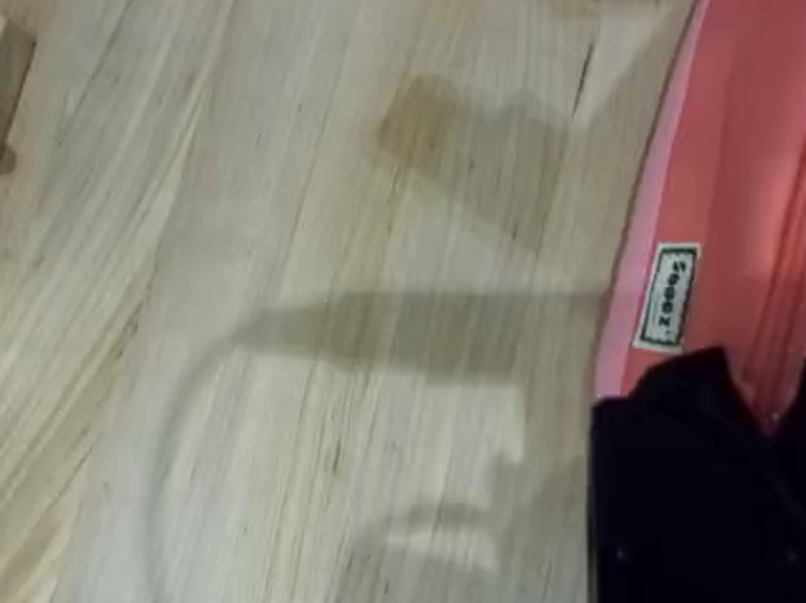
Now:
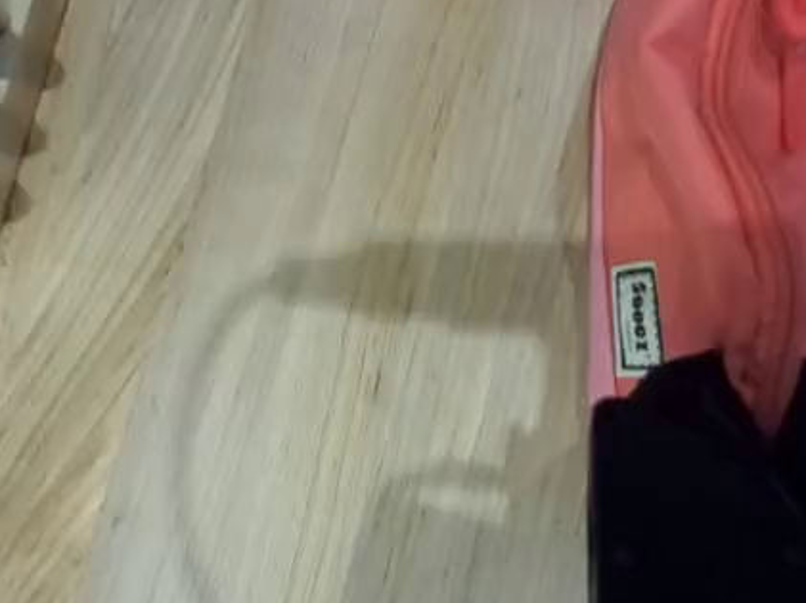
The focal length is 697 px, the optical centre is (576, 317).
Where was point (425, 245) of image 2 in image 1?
[383, 316]
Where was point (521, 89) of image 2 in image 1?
[473, 160]
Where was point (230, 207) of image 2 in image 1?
[185, 286]
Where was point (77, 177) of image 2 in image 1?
[29, 261]
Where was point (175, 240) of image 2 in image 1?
[129, 321]
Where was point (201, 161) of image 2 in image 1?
[156, 242]
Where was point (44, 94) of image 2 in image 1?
out of view
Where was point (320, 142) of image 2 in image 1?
[275, 219]
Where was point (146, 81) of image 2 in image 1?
[100, 165]
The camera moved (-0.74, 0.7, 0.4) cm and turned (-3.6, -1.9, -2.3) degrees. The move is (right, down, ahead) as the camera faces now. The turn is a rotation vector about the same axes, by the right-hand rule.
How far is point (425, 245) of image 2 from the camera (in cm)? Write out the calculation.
Match in image 1: (383, 316)
Lens distortion: small
Without the rotation = (383, 316) rotated by (3.6, 1.9, 2.3) degrees = (408, 265)
Shift in y = 265 − 245 = 20 px
Pixels from centre = 265 − 317 = -52 px
Depth = (focal length × move down − pixels from centre × move ahead) / shift = (697 × 0.7 − (-52) × 0.4) / 20 = (487.9 − (-20.8)) / 20 = 508.7 / 20 = 25.4 cm
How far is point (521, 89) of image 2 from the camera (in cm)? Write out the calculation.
Match in image 1: (473, 160)
Lens distortion: small
Without the rotation = (473, 160) rotated by (3.6, 1.9, 2.3) degrees = (502, 110)
Shift in y = 110 − 89 = 21 px
Pixels from centre = 110 − 317 = -207 px
Depth = (focal length × move down − pixels from centre × move ahead) / shift = (697 × 0.7 − (-207) × 0.4) / 21 = (487.9 − (-82.8)) / 21 = 570.7 / 21 = 27.2 cm
